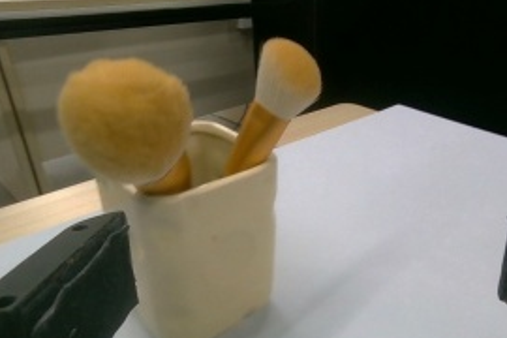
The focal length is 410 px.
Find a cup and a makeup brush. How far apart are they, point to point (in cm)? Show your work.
Cup: at (201, 230), depth ≈ 19.7 cm
Makeup brush: at (288, 74), depth ≈ 18.6 cm
Gap across the image ≈ 8.3 cm
Depth gap = 19.7 − 18.6 = 1.1 cm
Distance = √(gap across the image² + depth gap²) = √(8.3² + 1.1²) = 8.4 cm
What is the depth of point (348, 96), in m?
1.433
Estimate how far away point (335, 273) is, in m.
0.305
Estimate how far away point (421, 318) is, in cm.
26.9
